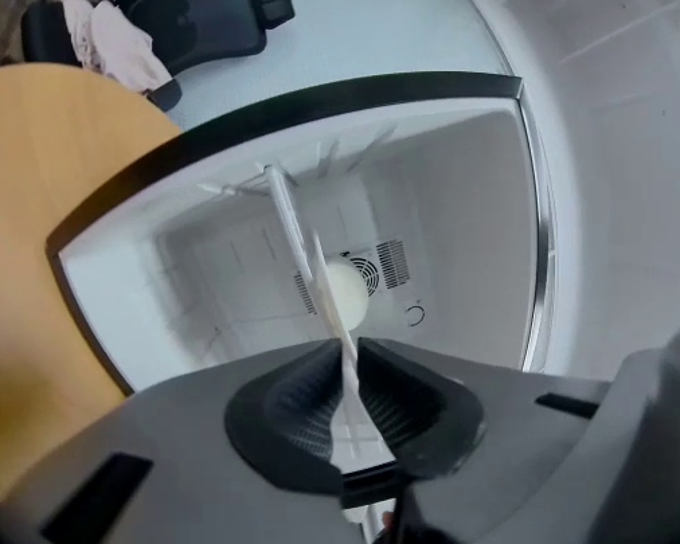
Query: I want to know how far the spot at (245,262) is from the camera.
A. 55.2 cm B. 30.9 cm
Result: B
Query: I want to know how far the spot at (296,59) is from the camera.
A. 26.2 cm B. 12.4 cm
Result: A
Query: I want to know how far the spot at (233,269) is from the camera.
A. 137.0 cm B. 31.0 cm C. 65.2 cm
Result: B
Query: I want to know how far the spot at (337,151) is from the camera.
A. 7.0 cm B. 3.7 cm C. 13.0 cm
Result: C
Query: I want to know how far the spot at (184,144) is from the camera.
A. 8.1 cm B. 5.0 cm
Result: A
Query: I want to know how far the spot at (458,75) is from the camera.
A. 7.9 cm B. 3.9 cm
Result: A
